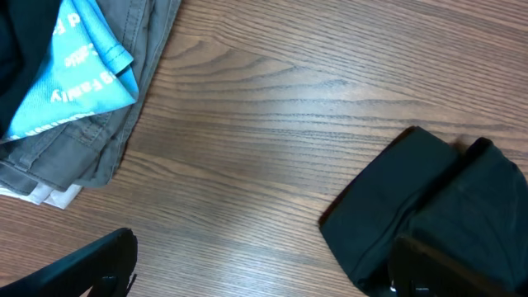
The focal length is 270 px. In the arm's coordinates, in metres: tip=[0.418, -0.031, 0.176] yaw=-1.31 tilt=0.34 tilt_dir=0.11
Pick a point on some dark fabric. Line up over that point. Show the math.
Dark fabric: at (28, 16)
Where the gripper would land: (254, 160)
Gap right in the image ≈ -0.143 m
Gap up in the image ≈ 0.105 m
Image right, in the arm's axes = (cos(yaw), sin(yaw)) = (cos(-1.31), sin(-1.31)) = (0.258, -0.966)
Image up, in the arm's axes = (-sin(yaw), cos(yaw)) = (0.966, 0.258)
Move = gap right * image right + gap up * image up = -0.143 * (0.258, -0.966) + 0.105 * (0.966, 0.258) = (0.065, 0.165) m
Target = tip + move = (0.418, -0.031) + (0.065, 0.165) = (0.483, 0.134) m
Length of the move = sqrt(0.065^2 + 0.165^2) = 0.177 m
Already lined up (within 0.02 m)? 0.177 >= 0.02, so no
